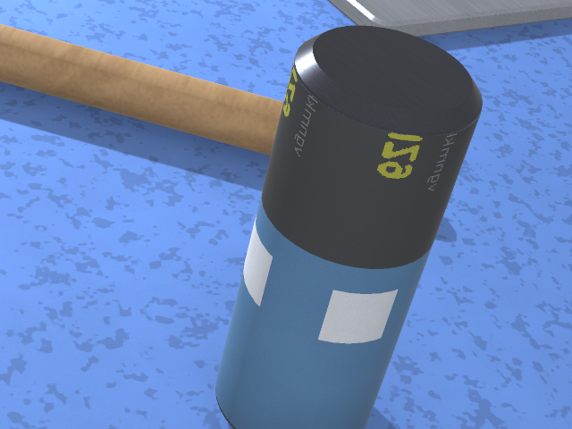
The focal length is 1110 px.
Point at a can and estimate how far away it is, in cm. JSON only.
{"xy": [343, 226], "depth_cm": 30.2}
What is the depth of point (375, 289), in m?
0.316
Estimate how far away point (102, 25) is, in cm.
56.7
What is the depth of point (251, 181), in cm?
48.3
